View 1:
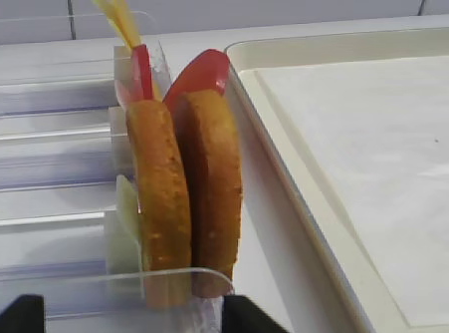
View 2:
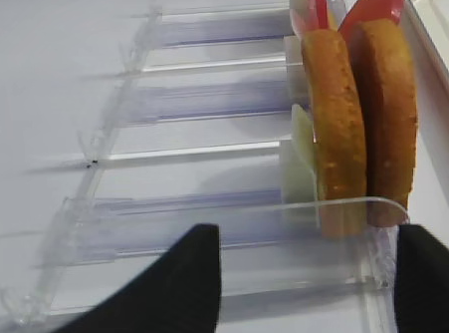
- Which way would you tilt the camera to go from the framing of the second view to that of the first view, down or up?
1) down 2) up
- 2)
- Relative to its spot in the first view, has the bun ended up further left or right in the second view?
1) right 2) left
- 1)
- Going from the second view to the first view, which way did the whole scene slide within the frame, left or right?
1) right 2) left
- 2)
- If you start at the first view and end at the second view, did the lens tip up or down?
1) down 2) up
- 1)
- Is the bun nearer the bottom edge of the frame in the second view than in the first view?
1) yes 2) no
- 2)
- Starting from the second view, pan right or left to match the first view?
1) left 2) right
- 2)
